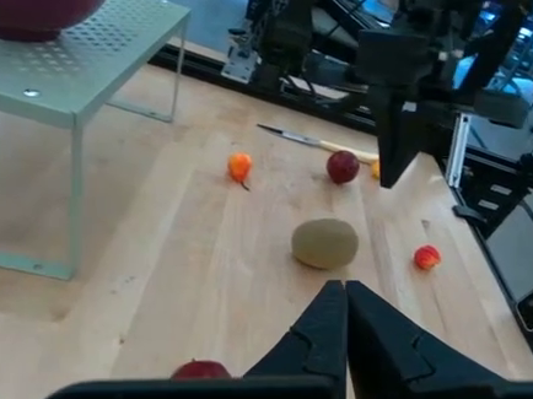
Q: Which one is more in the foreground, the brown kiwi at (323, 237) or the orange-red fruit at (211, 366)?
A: orange-red fruit
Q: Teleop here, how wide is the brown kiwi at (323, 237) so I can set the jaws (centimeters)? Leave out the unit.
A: 7.0
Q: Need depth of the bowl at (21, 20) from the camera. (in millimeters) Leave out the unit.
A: 261
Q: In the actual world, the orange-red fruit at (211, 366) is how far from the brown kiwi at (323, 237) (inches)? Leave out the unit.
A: 7.5
